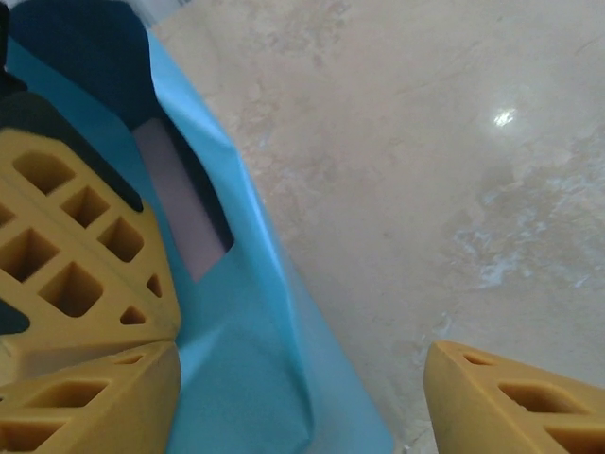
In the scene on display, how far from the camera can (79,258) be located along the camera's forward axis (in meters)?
0.084

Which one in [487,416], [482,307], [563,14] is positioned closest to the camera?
[487,416]

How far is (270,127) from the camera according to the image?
1.154ft

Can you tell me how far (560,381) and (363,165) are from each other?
0.237 m

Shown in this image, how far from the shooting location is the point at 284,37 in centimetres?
41.2

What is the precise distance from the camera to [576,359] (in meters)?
0.190

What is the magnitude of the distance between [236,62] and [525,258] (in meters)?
0.354

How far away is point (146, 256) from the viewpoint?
0.100 meters

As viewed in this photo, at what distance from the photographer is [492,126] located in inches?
10.59

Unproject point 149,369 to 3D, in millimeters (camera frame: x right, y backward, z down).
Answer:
(-32, -78, 30)

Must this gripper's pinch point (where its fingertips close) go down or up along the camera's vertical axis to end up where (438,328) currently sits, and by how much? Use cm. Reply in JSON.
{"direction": "down", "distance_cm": 2.8}

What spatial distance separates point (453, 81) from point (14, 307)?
0.320 metres

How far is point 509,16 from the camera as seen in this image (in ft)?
1.017

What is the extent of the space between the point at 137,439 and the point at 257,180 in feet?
0.877

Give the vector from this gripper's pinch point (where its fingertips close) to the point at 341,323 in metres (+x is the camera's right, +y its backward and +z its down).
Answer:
(0.026, -0.149, 0.031)

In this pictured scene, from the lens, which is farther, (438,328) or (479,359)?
(438,328)

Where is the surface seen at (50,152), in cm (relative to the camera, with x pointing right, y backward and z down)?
(-6.1, -9.0, -1.7)

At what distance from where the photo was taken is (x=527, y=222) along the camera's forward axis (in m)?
0.229

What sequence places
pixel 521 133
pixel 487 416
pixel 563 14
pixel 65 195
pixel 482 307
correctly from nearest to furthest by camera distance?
pixel 487 416 → pixel 65 195 → pixel 482 307 → pixel 521 133 → pixel 563 14

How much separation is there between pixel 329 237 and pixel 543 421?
0.218m

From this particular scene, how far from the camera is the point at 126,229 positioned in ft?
0.329

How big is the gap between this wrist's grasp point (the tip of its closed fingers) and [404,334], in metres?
0.150

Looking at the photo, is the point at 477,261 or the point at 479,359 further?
the point at 477,261

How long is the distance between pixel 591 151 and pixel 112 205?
276 mm

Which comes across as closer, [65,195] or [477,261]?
[65,195]

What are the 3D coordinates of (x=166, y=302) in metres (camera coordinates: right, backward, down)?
(-0.035, -0.099, 0.021)

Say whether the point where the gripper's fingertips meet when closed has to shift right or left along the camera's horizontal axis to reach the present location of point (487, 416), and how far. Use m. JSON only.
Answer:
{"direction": "right", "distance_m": 0.032}
